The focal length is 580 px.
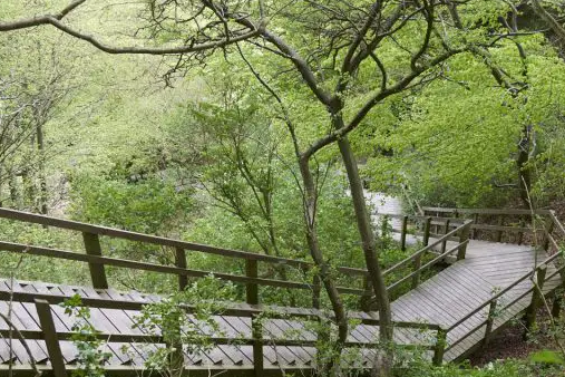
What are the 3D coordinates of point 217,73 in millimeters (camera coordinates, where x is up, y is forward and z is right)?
(2176, 11362, -1196)

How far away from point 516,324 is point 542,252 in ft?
10.6

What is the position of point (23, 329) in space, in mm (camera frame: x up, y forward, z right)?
(-1471, 6118, -2649)

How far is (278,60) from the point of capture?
37.6ft

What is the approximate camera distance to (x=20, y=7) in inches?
639

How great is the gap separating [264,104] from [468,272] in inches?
296

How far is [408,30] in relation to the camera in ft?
39.7

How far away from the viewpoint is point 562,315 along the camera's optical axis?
11.8 meters

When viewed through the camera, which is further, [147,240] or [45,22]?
[147,240]

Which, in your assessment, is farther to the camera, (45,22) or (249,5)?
(249,5)

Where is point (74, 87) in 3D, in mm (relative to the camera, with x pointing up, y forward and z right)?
(2831, 17336, -5891)

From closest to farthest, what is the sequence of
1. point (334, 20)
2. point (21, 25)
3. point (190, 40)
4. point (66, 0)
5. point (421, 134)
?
point (21, 25) → point (190, 40) → point (334, 20) → point (421, 134) → point (66, 0)

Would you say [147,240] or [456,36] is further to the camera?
[456,36]

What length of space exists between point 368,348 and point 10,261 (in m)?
9.02

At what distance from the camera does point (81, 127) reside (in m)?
18.1

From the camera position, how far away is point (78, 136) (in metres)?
17.9

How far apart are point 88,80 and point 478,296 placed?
12.9 meters

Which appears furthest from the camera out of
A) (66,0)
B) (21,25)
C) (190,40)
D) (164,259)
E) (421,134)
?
(66,0)

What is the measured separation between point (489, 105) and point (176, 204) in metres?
8.17

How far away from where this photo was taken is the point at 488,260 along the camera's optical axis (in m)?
15.0

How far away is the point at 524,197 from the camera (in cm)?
1583

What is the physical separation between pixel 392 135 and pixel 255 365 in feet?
23.0

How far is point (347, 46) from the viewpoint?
9919mm
